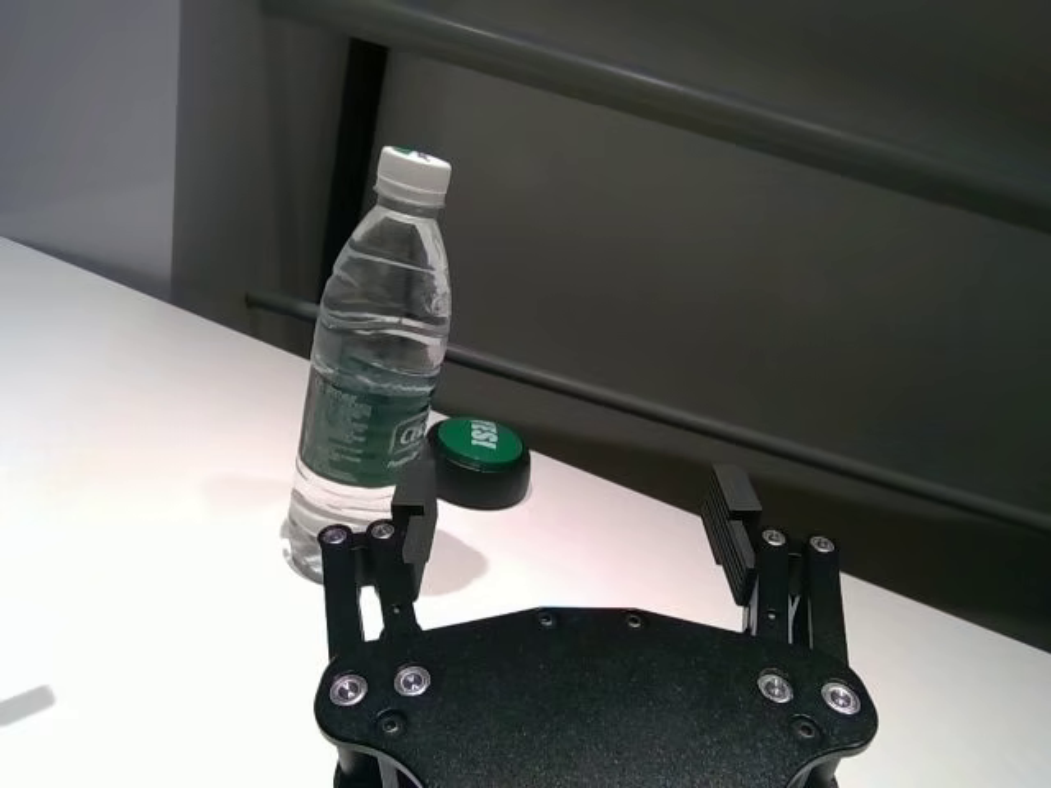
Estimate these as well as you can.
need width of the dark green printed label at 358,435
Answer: Around 0.06 meters across.
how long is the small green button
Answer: 0.06 meters, roughly.
